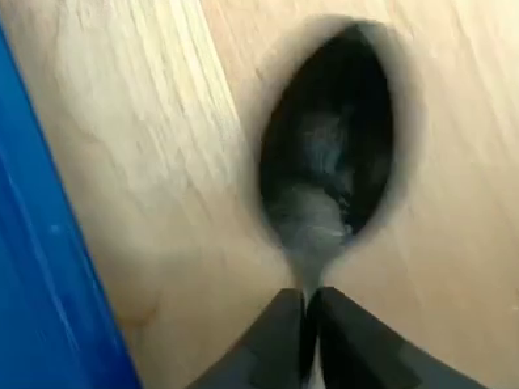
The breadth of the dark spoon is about 1.0 inches.
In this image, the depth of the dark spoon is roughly 3.3 inches.
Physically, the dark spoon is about 2.0 inches in length.
